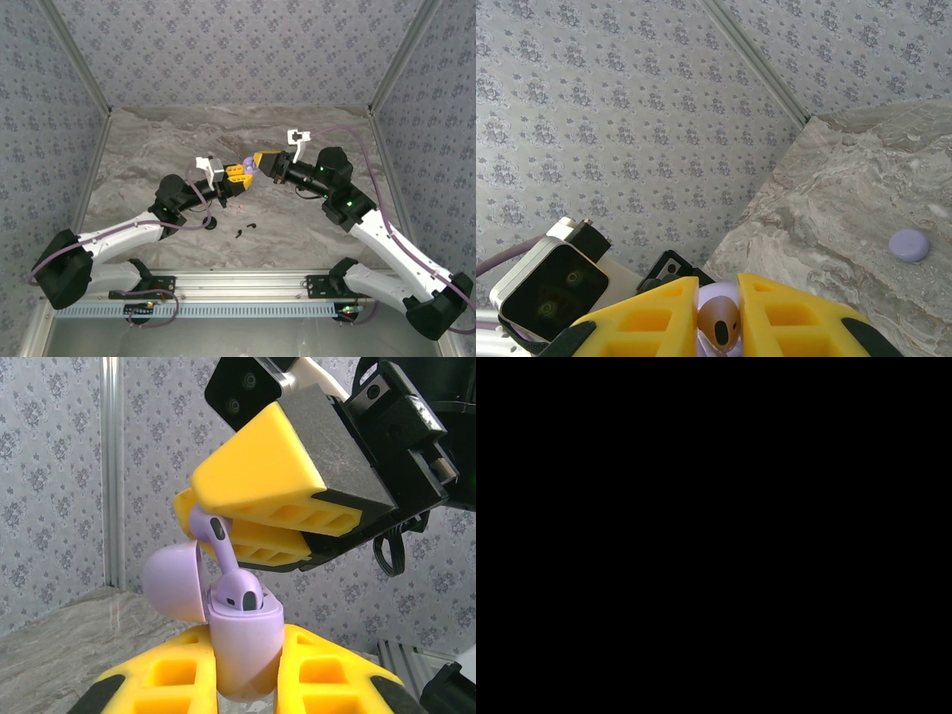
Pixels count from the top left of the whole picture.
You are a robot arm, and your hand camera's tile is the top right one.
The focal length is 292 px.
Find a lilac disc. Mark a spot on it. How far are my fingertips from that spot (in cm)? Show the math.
Where the fingertips would meet: pixel (718, 288), depth ≈ 9.3 cm
Lilac disc: pixel (908, 244), depth ≈ 40.3 cm
Ahead = object depth - fingertip depth = 40.3 - 9.3 = 31.0 cm
Right of the fingertips ≈ 27.0 cm
Down from the fingertips ≈ 5.8 cm
Distance = sqrt(ahead^2 + right^2 + down^2) = sqrt(31.0^2 + 27.0^2 + 5.8^2) = 41.5 cm
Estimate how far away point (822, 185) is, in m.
0.64
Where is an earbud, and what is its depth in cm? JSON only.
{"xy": [718, 325], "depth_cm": 8.8}
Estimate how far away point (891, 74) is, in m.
0.62
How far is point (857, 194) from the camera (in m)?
0.55
